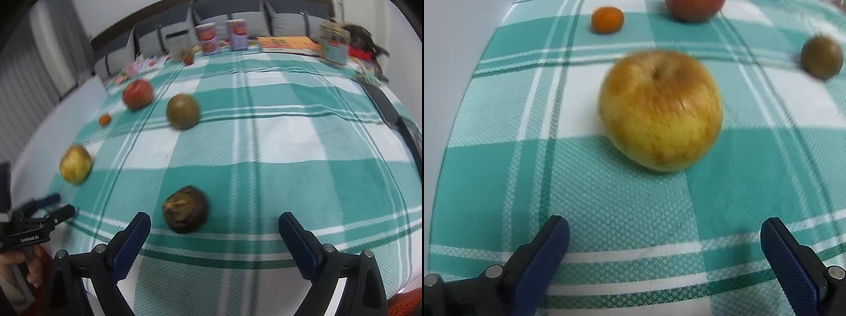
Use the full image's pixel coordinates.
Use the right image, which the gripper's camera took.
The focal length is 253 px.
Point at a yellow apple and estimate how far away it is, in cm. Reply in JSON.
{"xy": [662, 110], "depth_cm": 10.8}
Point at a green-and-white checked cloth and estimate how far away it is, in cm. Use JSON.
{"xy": [749, 172], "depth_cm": 14.9}
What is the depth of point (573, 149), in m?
0.145
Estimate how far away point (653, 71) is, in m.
0.119
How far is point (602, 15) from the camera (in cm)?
21.0
